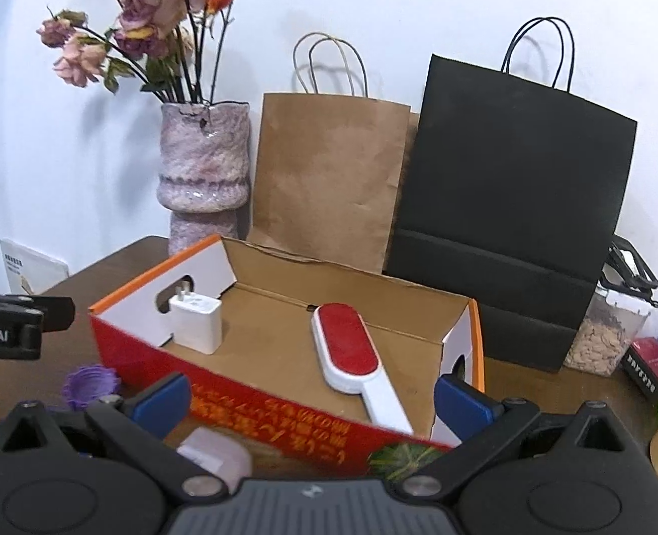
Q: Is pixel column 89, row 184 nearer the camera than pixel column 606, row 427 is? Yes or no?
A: No.
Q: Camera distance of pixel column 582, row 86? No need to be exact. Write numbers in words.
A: Thirty-seven centimetres.
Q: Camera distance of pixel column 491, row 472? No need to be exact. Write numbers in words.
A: Six centimetres.
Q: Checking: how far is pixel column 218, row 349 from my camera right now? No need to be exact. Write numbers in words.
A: Thirty-seven centimetres.
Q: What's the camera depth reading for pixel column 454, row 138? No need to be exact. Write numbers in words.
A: Thirty-seven centimetres.
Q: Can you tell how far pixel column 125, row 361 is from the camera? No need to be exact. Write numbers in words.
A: Twenty-eight centimetres.
